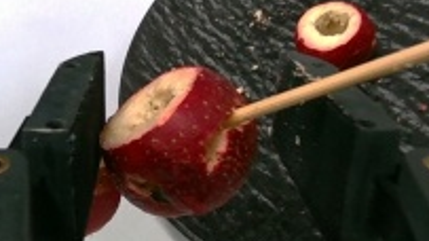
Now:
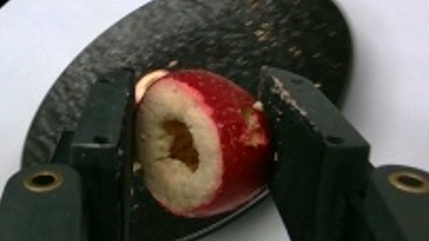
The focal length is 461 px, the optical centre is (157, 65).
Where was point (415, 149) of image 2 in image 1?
out of view
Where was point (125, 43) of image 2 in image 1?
out of view
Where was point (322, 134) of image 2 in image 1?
on the gripper
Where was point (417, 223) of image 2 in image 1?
on the gripper
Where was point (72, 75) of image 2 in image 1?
out of view
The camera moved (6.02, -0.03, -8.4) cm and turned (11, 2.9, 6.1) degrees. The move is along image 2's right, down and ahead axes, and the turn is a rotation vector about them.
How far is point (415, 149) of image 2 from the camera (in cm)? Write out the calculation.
Same point in image 1: out of view, so can't triangulate
Depth ≈ 19.4 cm
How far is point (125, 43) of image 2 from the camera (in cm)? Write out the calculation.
Same point in image 1: out of view, so can't triangulate
Depth ≈ 34.1 cm
